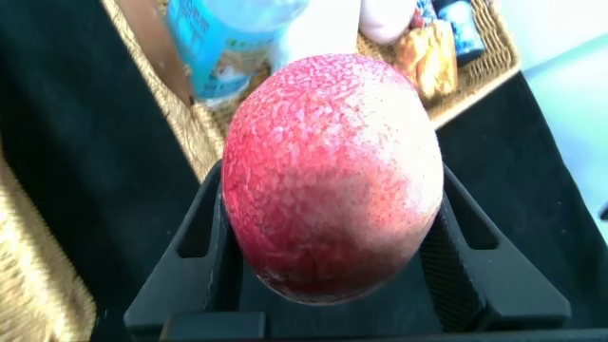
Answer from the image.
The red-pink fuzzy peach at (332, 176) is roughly 0.062 meters across.
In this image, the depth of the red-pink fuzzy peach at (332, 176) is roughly 0.072 meters.
